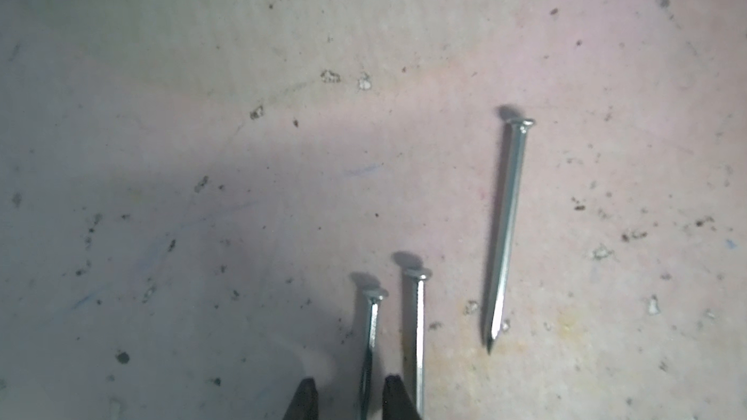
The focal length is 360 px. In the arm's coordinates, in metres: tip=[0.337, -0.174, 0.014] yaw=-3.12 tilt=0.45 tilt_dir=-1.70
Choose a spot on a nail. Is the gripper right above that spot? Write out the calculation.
Nail: at (519, 125)
Where the gripper would land: (349, 381)
Offset right in the picture ≈ 0.046 m
Offset up in the picture ≈ 0.064 m
Picture right, in the arm's axes = (cos(yaw), sin(yaw)) = (cos(-3.12), sin(-3.12)) = (-1.000, -0.022)
Picture up, in the arm's axes = (-sin(yaw), cos(yaw)) = (0.022, -1.000)
Move = offset right × picture right + offset up × picture up = 0.046 × (-1.000, -0.022) + 0.064 × (0.022, -1.000) = (-0.045, -0.065) m
Goal = tip + move = (0.337, -0.174) + (-0.045, -0.065) = (0.292, -0.239) m
Distance to move = √((-0.045)² + (-0.065)²) = 0.079 m
Lined up (within 0.02 m)? 0.079 ≥ 0.02, so no
